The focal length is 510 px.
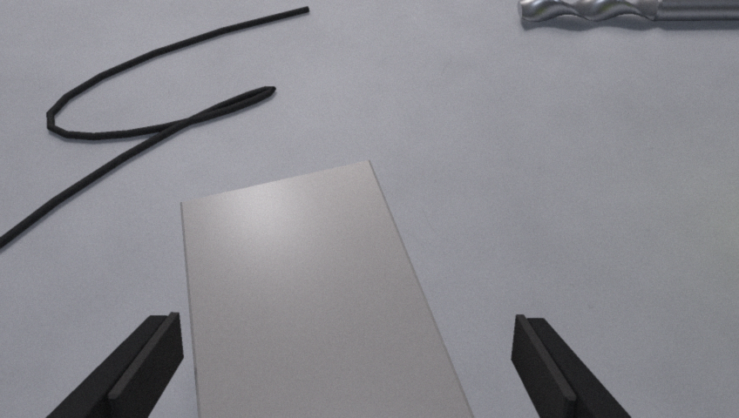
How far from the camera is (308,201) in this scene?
0.129m

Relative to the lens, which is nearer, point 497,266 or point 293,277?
point 293,277

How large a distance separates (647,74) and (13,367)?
0.884 ft

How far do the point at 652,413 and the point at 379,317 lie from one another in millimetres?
89

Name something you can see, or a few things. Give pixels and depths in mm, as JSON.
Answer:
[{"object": "block", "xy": [311, 305], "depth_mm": 111}]

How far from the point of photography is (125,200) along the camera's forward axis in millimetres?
189

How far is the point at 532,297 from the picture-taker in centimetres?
16.3

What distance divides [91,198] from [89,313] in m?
0.050

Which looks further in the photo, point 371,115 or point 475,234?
point 371,115

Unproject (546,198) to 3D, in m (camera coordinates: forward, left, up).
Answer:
(0.188, -0.066, 0.004)

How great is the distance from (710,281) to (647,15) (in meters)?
0.149

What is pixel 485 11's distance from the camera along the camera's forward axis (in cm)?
26.4

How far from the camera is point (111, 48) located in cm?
24.8

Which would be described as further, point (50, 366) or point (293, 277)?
point (50, 366)

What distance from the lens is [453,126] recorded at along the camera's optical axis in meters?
0.212

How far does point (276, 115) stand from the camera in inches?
8.54

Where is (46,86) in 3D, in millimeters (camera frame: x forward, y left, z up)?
(230, 147, 56)

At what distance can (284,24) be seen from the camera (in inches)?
10.18
